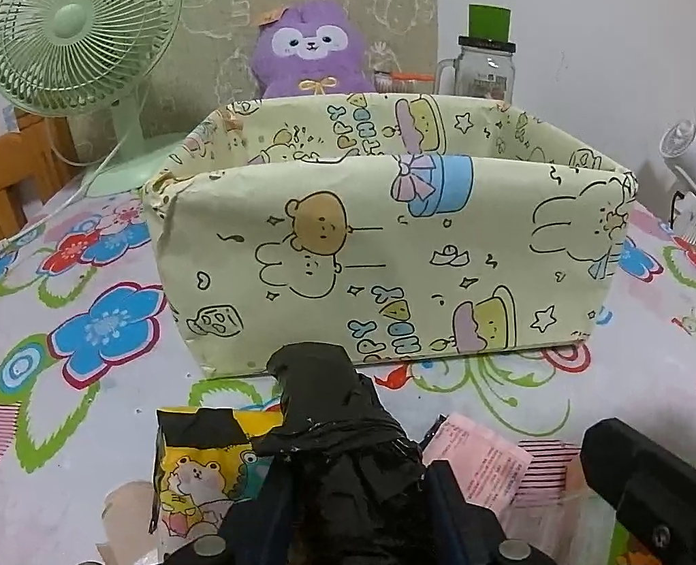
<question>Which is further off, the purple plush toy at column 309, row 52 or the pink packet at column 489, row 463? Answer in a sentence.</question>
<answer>Between the purple plush toy at column 309, row 52 and the pink packet at column 489, row 463, the object deeper in the scene is the purple plush toy.</answer>
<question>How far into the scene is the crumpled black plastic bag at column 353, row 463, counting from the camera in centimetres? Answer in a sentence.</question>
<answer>The crumpled black plastic bag at column 353, row 463 sits 10.3 cm from the camera.</answer>
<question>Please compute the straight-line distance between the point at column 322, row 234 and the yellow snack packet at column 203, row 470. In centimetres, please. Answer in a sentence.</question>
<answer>In the real scene, the point at column 322, row 234 and the yellow snack packet at column 203, row 470 are separated by 8.6 cm, point to point.</answer>
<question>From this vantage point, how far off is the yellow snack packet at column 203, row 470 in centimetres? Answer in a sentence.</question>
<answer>From the lens, the yellow snack packet at column 203, row 470 is about 11.5 cm away.</answer>
